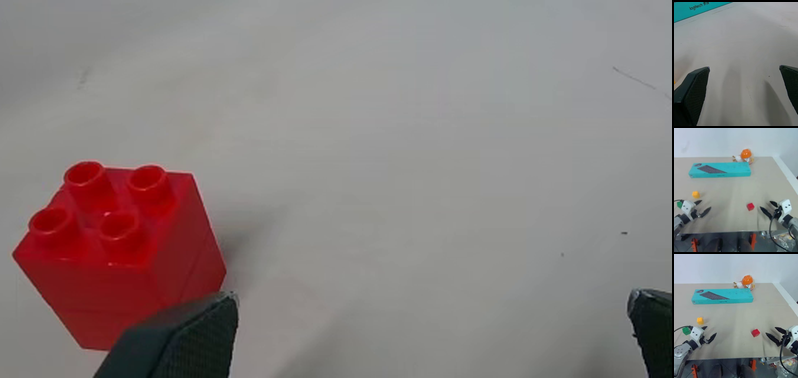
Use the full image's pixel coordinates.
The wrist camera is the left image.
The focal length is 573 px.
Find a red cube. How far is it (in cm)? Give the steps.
Pixel: (118, 250)
Endpoints: (36, 287), (201, 198)
Size in pixels = √((201 − 36)² + (287 − 198)²) = 187 px
Actual size ≈ 4.0 cm
Depth = focal length × actual size / size in pixels = 573 × 4.0 / 187 = 12.3 cm
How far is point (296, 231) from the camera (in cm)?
16.5
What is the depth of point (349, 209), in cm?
17.1
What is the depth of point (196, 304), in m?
0.091
